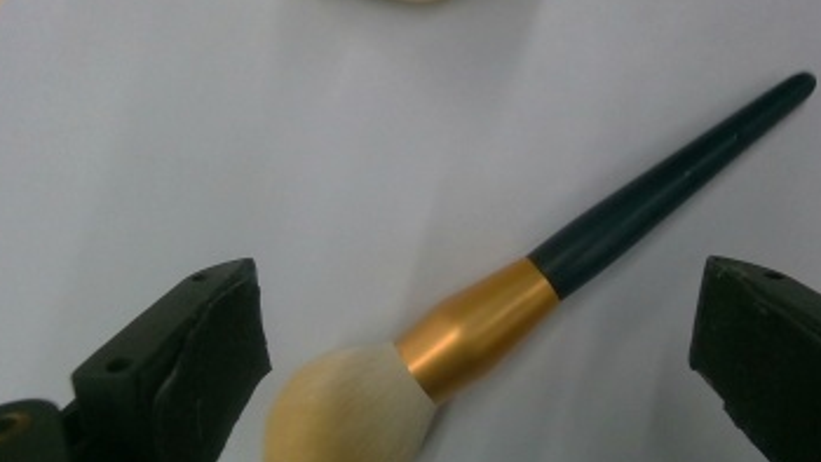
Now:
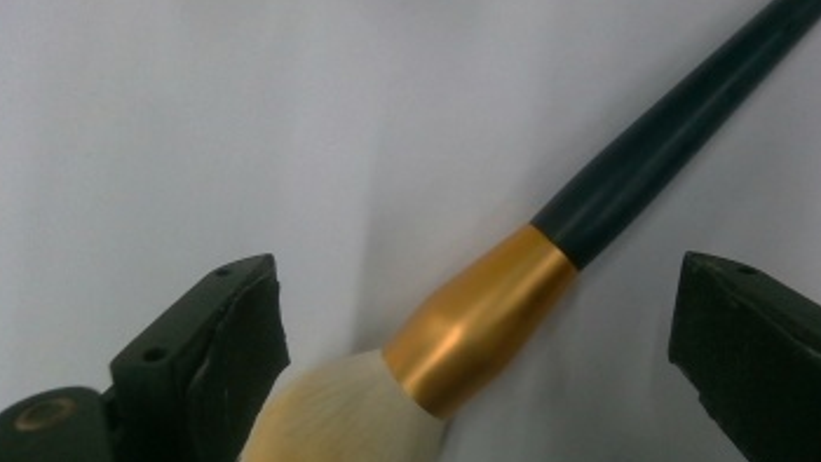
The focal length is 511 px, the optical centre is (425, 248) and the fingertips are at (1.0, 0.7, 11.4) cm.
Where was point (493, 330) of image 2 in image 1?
[486, 334]
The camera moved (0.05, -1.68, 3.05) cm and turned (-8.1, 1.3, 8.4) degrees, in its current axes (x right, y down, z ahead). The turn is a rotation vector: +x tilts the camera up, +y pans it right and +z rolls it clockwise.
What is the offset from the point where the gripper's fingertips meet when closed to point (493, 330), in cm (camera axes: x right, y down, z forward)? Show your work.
In image 1: (486, 334)
Lens distortion: small
With the camera's turn undone = (486, 334) rotated by (8.1, -1.3, -8.4) degrees = (480, 252)
Disparity in y = 252 - 330 = -78 px
Pixels from centre = 252 - 248 = 4 px
Depth = (focal length · move down - pixels from centre · move ahead) / disparity = (511 · (-1.68) - 4 · 3.05) / (-78) = (-858.48 - 12.2) / (-78) = -870.68 / (-78) = 11.2 cm
Right of the camera = (x - centre x) · depth / focal length = (493 - 425) · 11.2 / 511 = 1.5 cm
Down from the camera = (y - centre y) · depth / focal length = (330 - 248) · 11.2 / 511 = 1.8 cm
Offset = (right, down, depth) - fingertips = (1.5, 1.8, 11.2) - (1.0, 0.7, 11.4) = (0.5, 1.1, -0.2) cm
If I closed now, would that point be between the fingertips? yes
